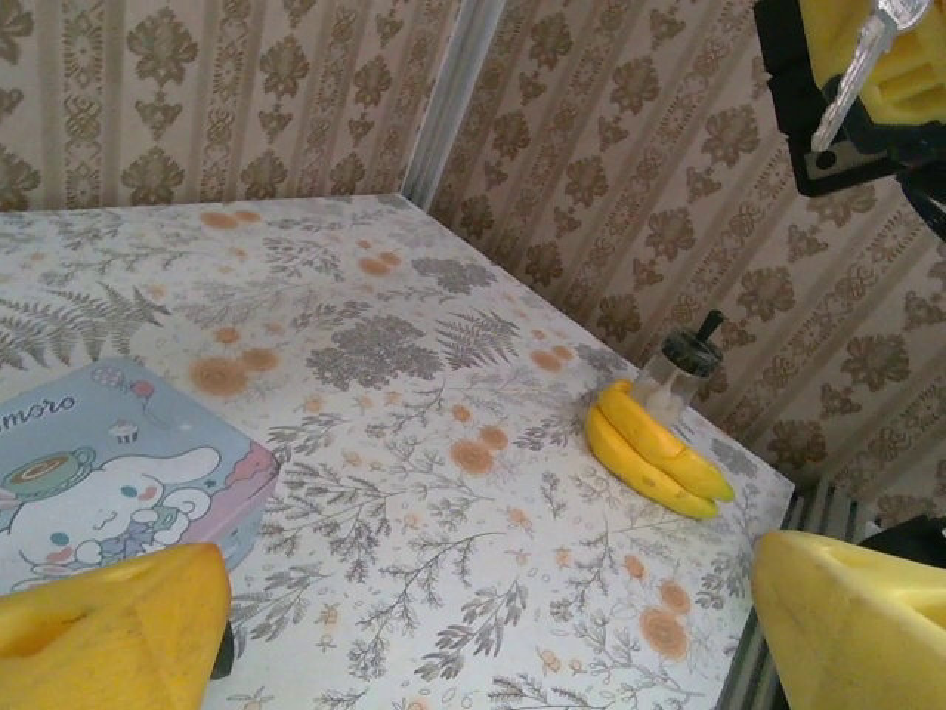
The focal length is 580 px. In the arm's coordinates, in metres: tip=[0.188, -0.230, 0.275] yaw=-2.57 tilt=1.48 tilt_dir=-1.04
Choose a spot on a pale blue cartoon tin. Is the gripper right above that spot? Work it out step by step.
Pale blue cartoon tin: at (120, 469)
Spot straight below the gripper: below the picture
Error right in the picture ≈ -0.127 m
Error up in the picture ≈ 0.152 m
Picture right, in the arm's axes = (cos(yaw), sin(yaw)) = (cos(-2.57), sin(-2.57)) = (-0.841, -0.541)
Picture up, in the arm's axes = (-sin(yaw), cos(yaw)) = (0.541, -0.841)
Move = error right · picture right + error up · picture up = -0.127 · (-0.841, -0.541) + 0.152 · (0.541, -0.841) = (0.189, -0.059) m
New position = tip + move = (0.188, -0.230) + (0.189, -0.059) = (0.377, -0.289) m
Length of the move = √(0.189² + (-0.059)²) = 0.198 m
Lined up (within 0.02 m)? 0.198 ≥ 0.02, so no
